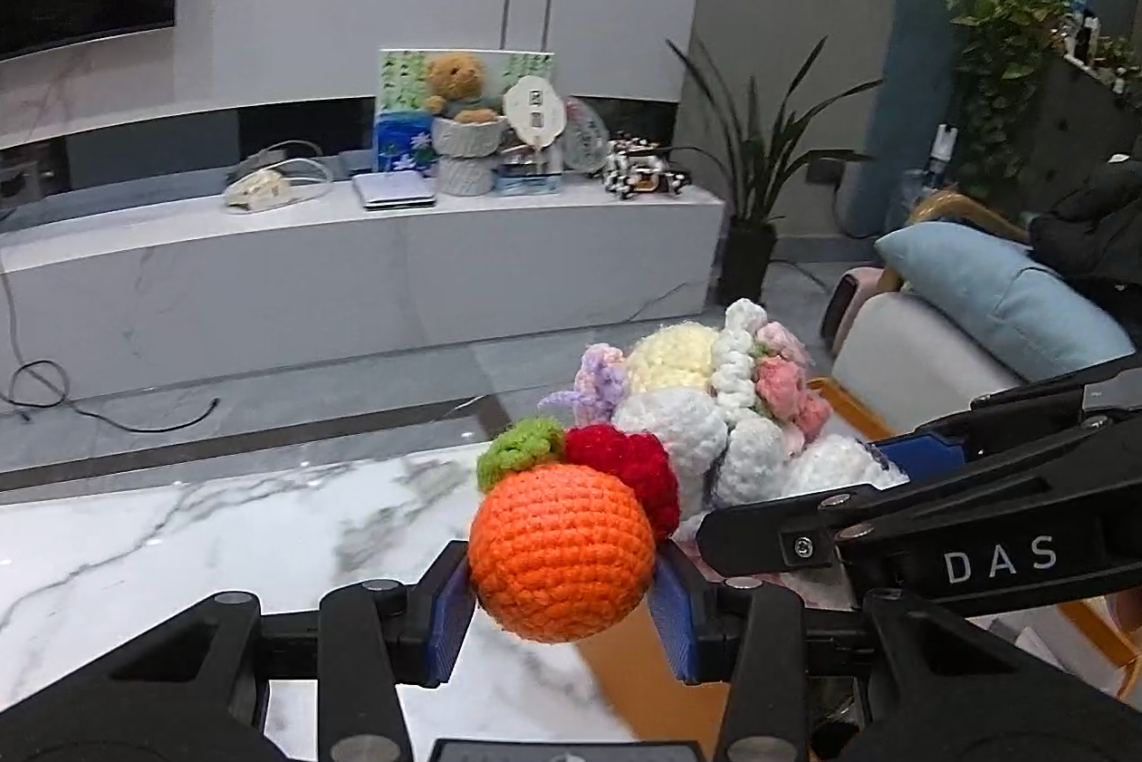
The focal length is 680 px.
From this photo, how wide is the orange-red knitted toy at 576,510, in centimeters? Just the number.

3.7

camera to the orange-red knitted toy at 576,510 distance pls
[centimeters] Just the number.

12.9

